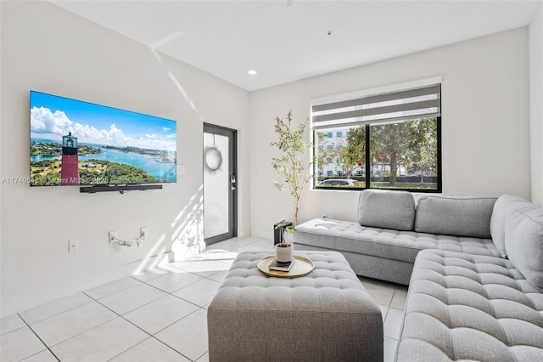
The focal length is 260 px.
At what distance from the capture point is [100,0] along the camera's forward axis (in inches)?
92.0

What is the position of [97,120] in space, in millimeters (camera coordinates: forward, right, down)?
(2613, -1746, -610)

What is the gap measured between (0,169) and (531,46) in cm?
507

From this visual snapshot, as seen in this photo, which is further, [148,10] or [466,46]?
[466,46]

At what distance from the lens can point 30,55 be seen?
2.26 metres

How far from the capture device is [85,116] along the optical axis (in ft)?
8.26

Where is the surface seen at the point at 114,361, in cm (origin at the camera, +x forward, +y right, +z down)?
(161, -97, 112)

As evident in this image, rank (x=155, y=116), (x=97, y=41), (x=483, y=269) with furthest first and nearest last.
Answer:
(x=155, y=116) > (x=97, y=41) > (x=483, y=269)

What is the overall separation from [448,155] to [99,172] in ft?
12.9

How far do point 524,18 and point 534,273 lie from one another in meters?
2.69

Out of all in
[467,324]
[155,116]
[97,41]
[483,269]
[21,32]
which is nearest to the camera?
[467,324]

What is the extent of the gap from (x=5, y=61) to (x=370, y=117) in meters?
3.90

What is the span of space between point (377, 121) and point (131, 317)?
3.59 meters

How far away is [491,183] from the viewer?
2947mm

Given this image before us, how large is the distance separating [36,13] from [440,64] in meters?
4.25

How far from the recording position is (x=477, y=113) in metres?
3.00

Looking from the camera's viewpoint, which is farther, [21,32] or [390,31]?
[390,31]

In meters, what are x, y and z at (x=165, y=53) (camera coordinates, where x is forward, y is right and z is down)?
(3.34, -1.37, -1.63)

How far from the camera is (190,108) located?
3.71m

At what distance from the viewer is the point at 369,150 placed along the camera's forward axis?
3768mm

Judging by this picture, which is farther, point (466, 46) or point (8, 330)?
point (466, 46)

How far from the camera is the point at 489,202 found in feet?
8.69

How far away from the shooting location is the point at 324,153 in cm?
417
